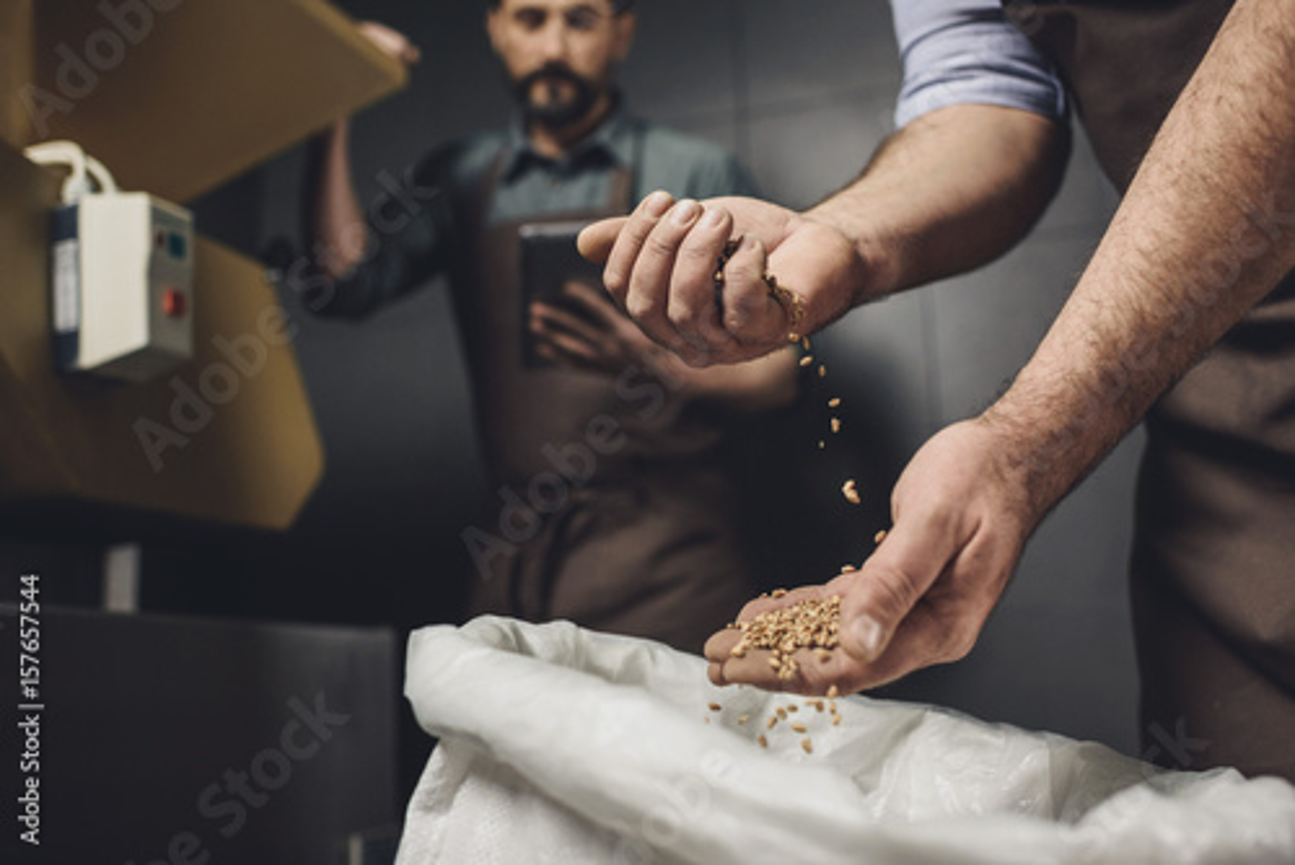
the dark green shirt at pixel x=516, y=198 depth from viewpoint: 7.7 ft
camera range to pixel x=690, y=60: 7.6 ft
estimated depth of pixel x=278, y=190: 8.5 ft
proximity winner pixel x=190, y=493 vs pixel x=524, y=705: Pixel x=524, y=705
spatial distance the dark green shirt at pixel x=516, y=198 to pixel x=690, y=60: 0.9 ft
